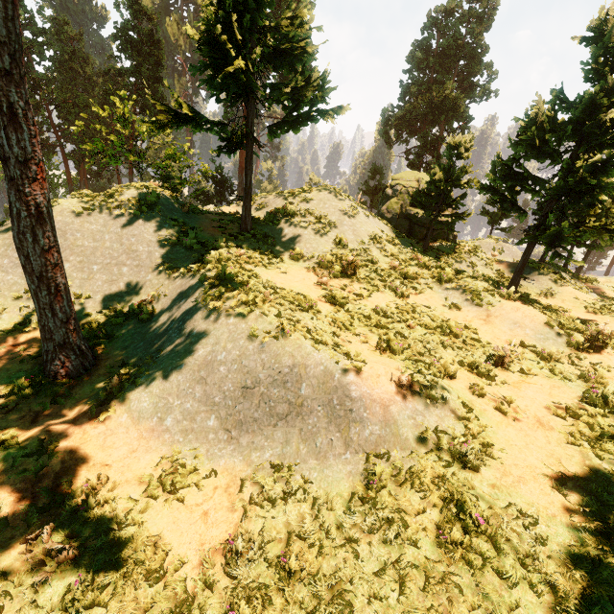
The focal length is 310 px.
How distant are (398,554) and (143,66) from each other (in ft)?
154

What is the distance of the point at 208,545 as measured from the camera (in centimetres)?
476

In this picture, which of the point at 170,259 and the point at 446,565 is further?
the point at 170,259

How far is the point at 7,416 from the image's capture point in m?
6.66

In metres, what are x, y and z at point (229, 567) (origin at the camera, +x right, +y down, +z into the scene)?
(-1.11, 3.75, 4.42)

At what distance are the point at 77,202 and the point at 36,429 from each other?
353 inches

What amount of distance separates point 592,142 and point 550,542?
1357cm

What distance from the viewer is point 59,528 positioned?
4801 mm

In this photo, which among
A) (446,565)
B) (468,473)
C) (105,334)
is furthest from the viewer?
(105,334)

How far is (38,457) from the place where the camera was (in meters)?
5.60

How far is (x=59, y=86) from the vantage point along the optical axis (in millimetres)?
47250

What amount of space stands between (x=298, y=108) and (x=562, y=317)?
40.3 feet

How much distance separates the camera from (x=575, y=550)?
4.10 m

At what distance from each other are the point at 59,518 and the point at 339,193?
15.4 meters

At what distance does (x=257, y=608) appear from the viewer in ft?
13.3

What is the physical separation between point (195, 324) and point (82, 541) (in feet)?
14.8

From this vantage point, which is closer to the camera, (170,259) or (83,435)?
(83,435)

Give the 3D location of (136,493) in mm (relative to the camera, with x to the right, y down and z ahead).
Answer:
(-3005, 3293, 5418)

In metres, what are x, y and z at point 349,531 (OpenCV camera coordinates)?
(0.65, 3.43, 4.71)

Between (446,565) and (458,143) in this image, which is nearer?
(446,565)

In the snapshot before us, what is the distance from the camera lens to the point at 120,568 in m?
4.43

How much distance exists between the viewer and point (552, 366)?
8.58m

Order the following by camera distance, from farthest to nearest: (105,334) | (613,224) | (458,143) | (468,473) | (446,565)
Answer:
(458,143), (613,224), (105,334), (468,473), (446,565)
